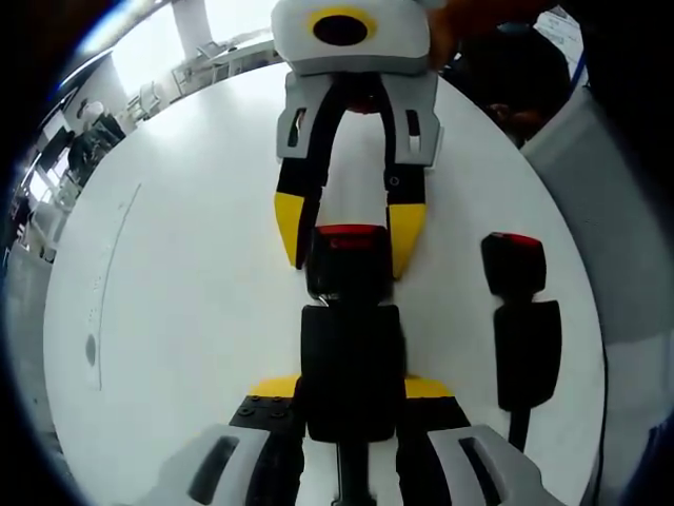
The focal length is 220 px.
please estimate depth for the point at (482, 246)
Answer in centimeters. Leave out the unit. Answer: 14.9
What depth would a depth sensor at the camera report for the point at (167, 185) in centimeters? Leave out the unit. Answer: 20.1
is the point at (240, 364) more distant from the lens than the point at (271, 452)
(Y/N) Answer: Y.
Is the point at (463, 308) further back in the scene than the point at (417, 134)? (Y/N) Answer: Y.
The point at (463, 308) is how far from the point at (417, 134) in centimeters? Leave out the unit. Answer: 11.6
Estimate the true distance between the point at (240, 364) and the point at (411, 233). Answer in centimeters. Leave out the unit. Answer: 13.6
